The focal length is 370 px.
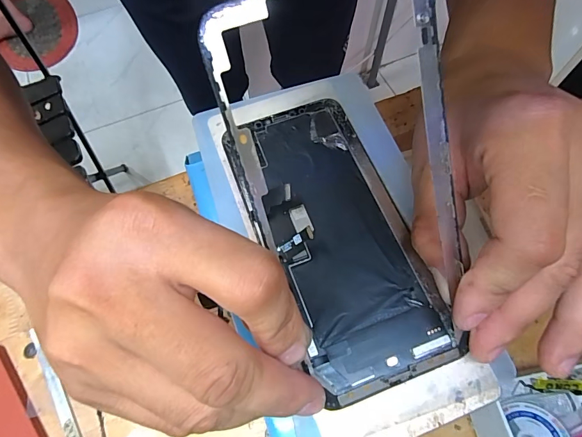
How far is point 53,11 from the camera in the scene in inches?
55.29

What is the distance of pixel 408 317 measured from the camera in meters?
0.17

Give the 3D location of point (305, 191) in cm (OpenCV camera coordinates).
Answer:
(0.8, -1.5, 19.5)

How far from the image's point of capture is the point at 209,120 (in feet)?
0.71

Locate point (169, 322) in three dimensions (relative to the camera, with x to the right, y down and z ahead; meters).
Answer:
(-0.038, 0.032, 0.113)

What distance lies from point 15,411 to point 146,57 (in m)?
1.31

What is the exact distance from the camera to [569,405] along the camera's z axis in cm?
26.2

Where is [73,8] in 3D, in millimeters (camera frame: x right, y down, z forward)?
(-862, -835, 1443)

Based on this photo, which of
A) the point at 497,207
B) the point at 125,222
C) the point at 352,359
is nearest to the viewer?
the point at 125,222

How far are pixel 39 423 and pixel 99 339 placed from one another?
231 mm

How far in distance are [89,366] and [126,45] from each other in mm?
1532

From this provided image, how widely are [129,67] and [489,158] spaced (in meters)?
1.45

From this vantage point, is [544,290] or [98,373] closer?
[98,373]

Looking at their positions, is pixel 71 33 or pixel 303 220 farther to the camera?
pixel 71 33

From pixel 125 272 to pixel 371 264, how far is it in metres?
0.11

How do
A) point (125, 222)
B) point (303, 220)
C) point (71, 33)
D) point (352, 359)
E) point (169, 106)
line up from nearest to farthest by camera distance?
point (125, 222)
point (352, 359)
point (303, 220)
point (169, 106)
point (71, 33)

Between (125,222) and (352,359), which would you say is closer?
(125,222)

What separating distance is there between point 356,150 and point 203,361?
5.50 inches

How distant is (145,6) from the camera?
20.42 inches

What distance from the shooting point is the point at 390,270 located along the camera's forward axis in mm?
178

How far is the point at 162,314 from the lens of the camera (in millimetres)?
114

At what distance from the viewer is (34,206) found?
0.16 metres

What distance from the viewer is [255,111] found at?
21.9cm
